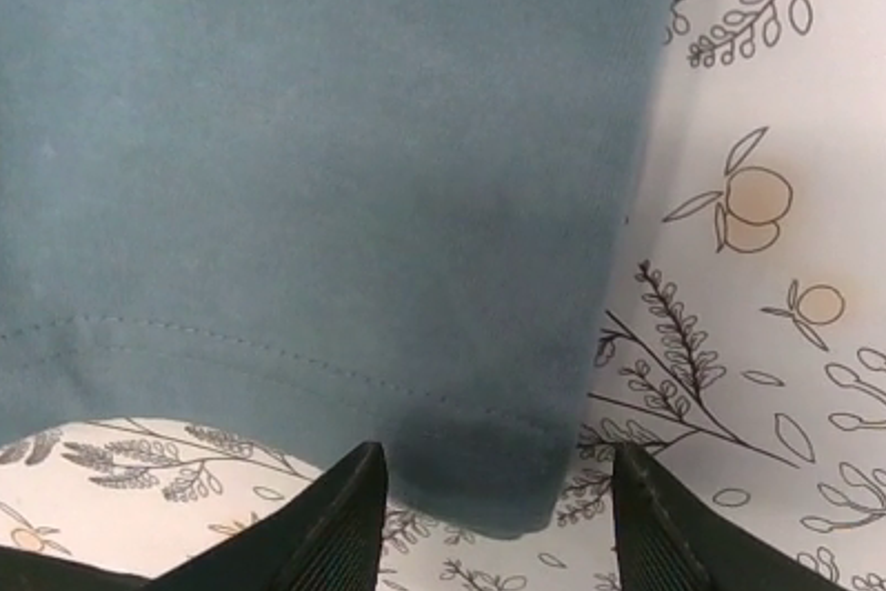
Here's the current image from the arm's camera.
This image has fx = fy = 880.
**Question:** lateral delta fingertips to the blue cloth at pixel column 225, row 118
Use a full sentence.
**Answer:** Centering the tool tip on the blue cloth at pixel column 225, row 118 calls for a sideways translation of 4.1 centimeters to the left.

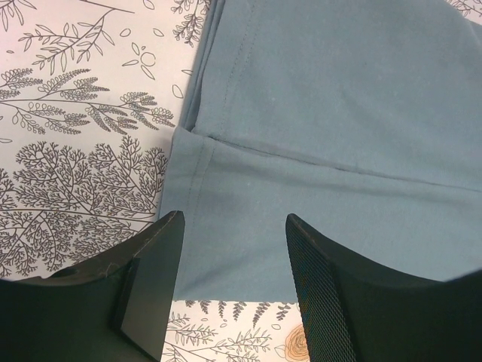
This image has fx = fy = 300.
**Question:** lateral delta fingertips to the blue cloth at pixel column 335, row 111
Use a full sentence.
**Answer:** Centering the tool tip on the blue cloth at pixel column 335, row 111 calls for a sideways translation of 7.3 centimeters to the right.

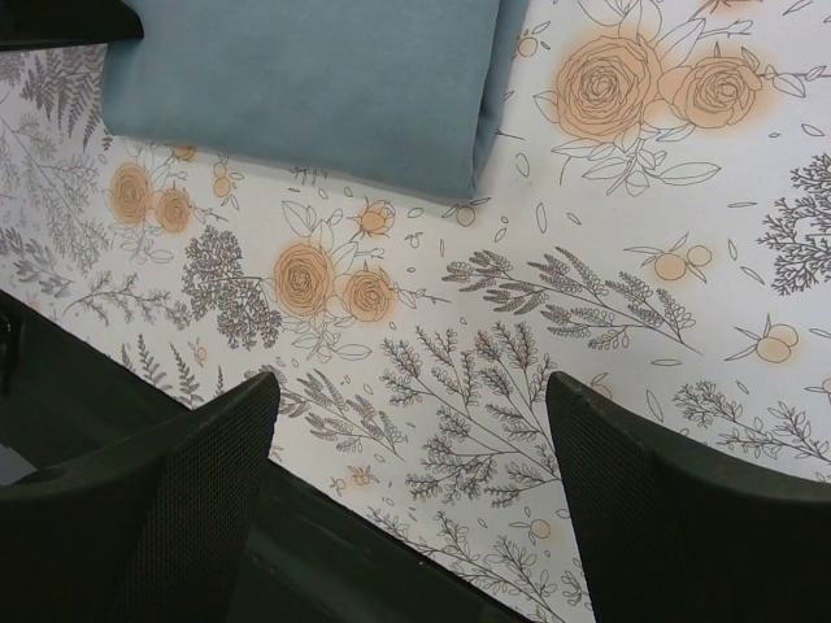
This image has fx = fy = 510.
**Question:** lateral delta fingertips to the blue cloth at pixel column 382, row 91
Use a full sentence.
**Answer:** Centering the tool tip on the blue cloth at pixel column 382, row 91 calls for a sideways translation of 1.3 centimeters to the left.

